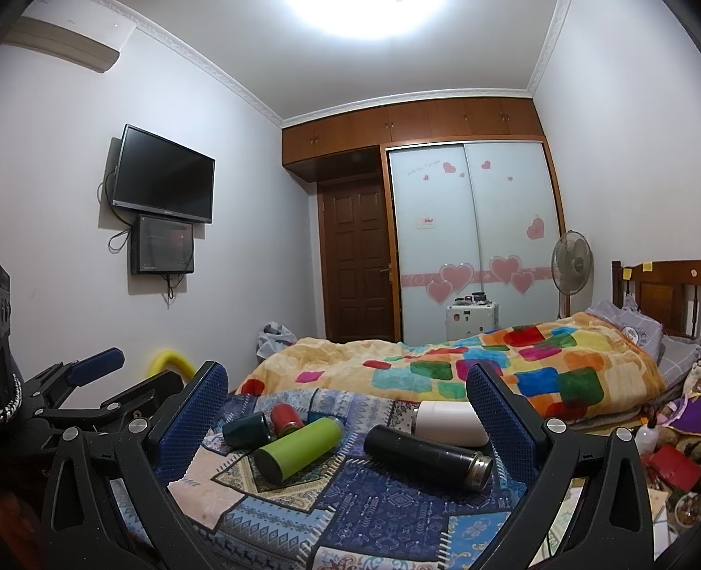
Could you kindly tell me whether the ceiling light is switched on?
Yes, it is on.

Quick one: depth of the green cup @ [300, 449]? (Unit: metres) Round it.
Approximately 0.4 m.

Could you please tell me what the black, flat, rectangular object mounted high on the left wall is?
A television

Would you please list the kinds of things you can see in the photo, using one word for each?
Bottles, bed, blanket, fan, wardrobe, door, gripper

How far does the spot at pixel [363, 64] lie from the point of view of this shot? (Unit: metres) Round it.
Approximately 1.7 m.

